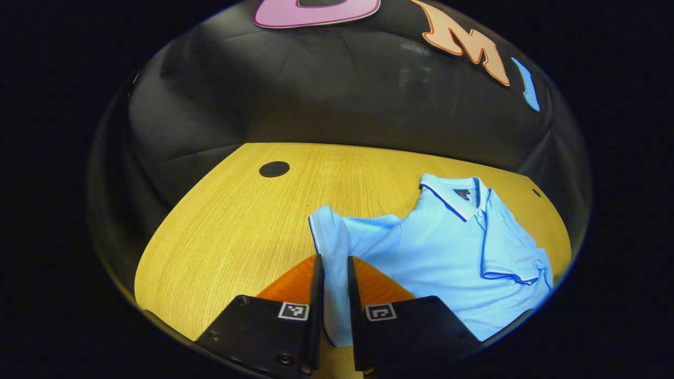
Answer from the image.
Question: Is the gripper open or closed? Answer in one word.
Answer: Open

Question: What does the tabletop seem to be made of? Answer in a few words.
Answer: Light wood or wood laminate

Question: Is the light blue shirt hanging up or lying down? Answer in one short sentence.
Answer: The shirt is lying spread out on the table.

Question: Quick one: depth of the spot at <455, 237>? Report lengths in cm. A rough figure will do. Just the number.
Answer: 17

